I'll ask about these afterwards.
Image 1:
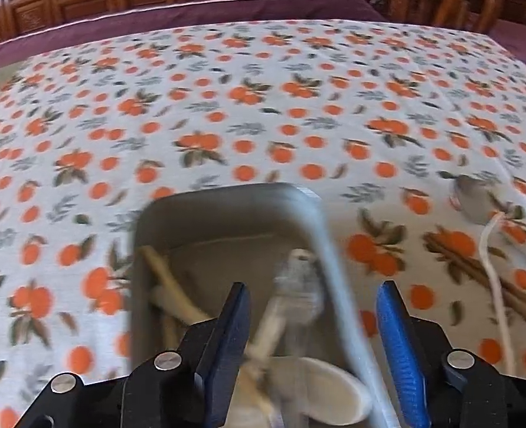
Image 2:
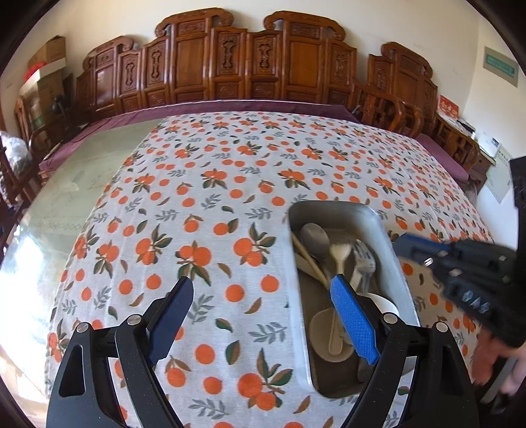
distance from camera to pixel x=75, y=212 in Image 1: 12.1 inches
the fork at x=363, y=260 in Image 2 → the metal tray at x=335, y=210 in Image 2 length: 2.9 inches
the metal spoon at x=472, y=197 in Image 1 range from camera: 11.7 inches
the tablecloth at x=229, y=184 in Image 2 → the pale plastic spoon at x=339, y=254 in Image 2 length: 8.3 inches
